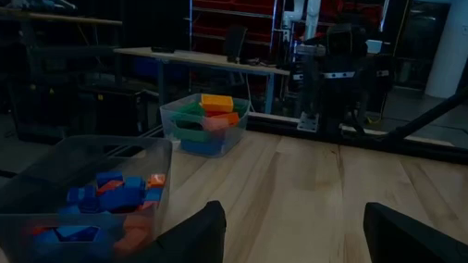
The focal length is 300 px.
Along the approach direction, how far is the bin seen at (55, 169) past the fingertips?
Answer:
~0.261 m
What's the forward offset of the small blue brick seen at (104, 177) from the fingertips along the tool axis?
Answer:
~0.268 m
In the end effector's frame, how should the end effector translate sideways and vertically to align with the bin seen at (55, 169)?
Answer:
0.292 m left, then 0.079 m down
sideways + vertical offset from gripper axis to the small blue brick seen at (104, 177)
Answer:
0.232 m left, then 0.092 m down
